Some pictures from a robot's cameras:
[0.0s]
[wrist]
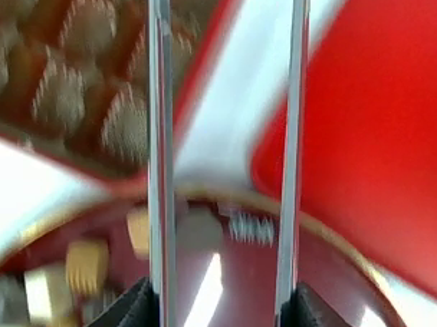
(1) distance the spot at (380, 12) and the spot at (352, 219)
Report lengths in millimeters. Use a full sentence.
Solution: As the crow flies, the spot at (380, 12) to the spot at (352, 219) is 117 mm.
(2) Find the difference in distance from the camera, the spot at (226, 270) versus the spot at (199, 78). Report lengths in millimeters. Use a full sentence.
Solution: The distance from the camera to the spot at (226, 270) minus the distance to the spot at (199, 78) comes out to 45 mm.
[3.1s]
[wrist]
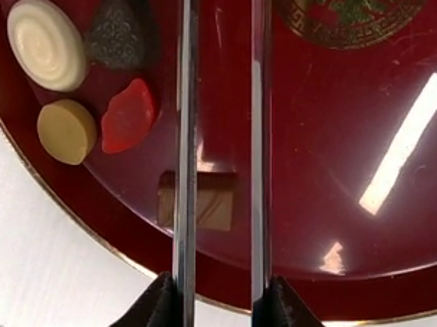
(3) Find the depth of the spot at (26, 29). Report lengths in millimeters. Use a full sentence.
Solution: The camera is separated from the spot at (26, 29) by 229 mm.
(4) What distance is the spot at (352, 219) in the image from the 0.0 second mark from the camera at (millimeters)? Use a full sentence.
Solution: The z-distance from the camera to the spot at (352, 219) in the image from the 0.0 second mark is 324 mm.
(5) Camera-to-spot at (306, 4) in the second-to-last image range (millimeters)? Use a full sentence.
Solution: The image puts the spot at (306, 4) in the second-to-last image at a depth of 323 mm.
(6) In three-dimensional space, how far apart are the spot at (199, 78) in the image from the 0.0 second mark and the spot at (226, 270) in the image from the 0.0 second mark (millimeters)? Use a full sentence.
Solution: The distance from the spot at (199, 78) in the image from the 0.0 second mark to the spot at (226, 270) in the image from the 0.0 second mark is 115 mm.
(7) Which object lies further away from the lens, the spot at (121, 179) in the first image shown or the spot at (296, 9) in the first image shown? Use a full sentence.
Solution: From the camera's viewpoint, the farther of the spot at (121, 179) in the first image shown and the spot at (296, 9) in the first image shown is the spot at (296, 9) in the first image shown.
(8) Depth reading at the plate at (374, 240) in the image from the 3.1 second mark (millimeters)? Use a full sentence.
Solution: The camera is separated from the plate at (374, 240) in the image from the 3.1 second mark by 254 mm.
